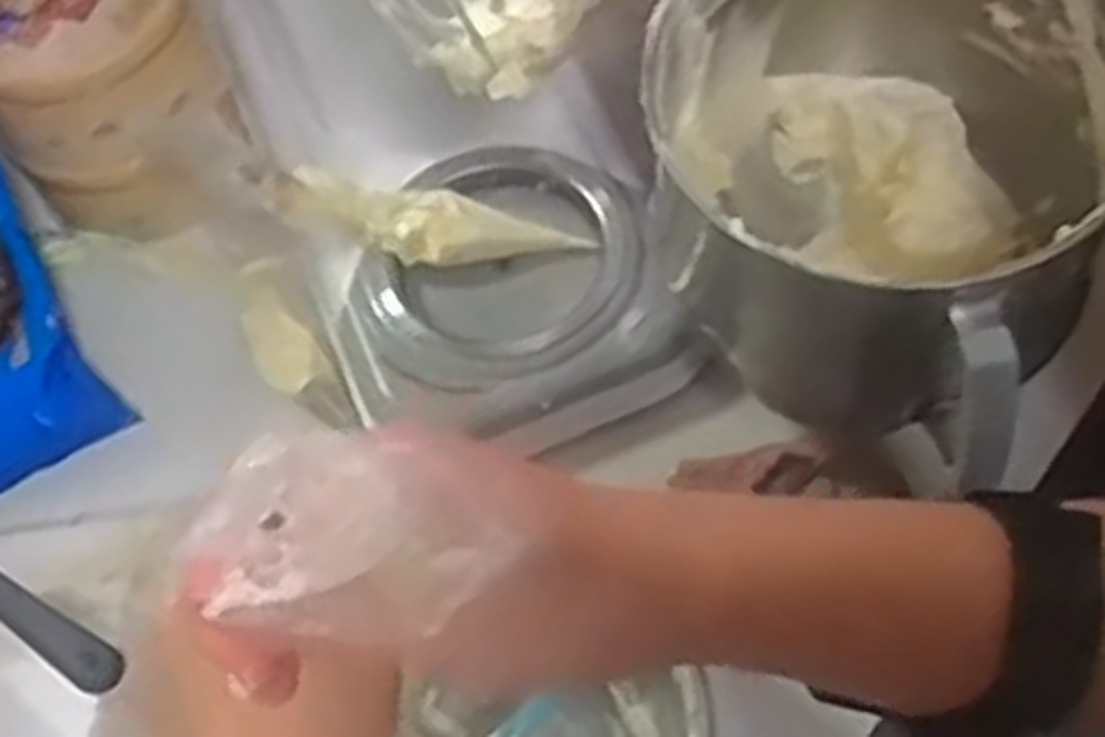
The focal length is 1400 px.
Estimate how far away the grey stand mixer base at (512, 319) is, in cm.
80.0
